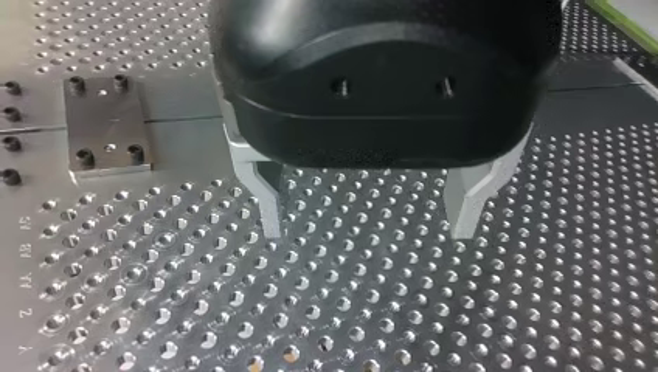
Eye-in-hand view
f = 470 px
lens-to-bolted metal plate located at (107,123) distance: 0.334 metres
distance between the spot at pixel (578,48) and the bolted metal plate located at (107,123): 0.561 metres
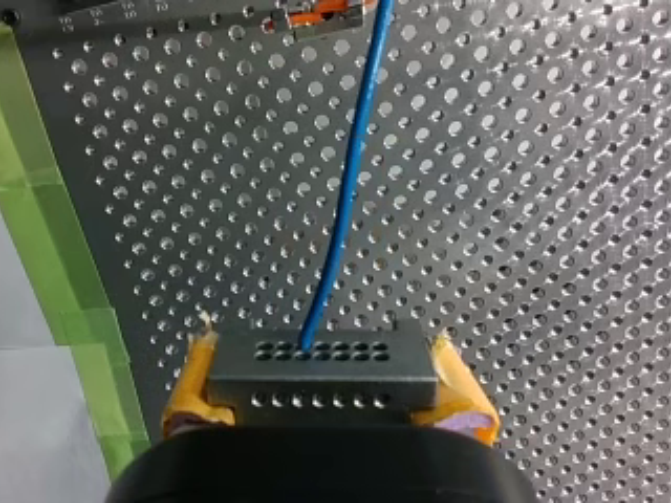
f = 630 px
lens-to-spot at pixel (642,225) distance: 0.414 metres
distance between the spot at pixel (30,470) and the spot at pixel (170,166): 0.292 metres
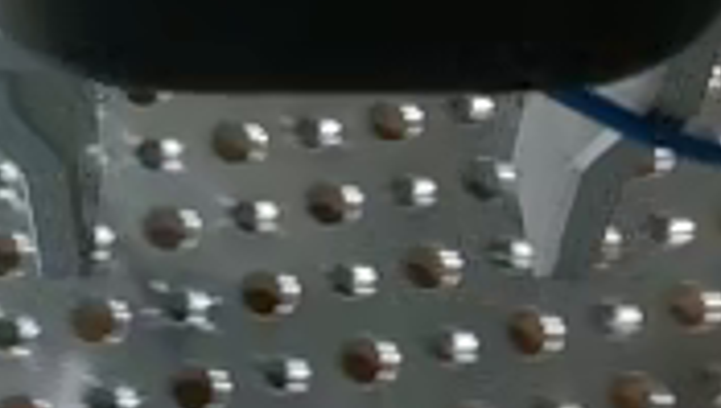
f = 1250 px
lens-to-spot at pixel (212,368) distance: 0.203 metres
distance between the spot at pixel (298,117) and the spot at pixel (331,105): 0.007 metres
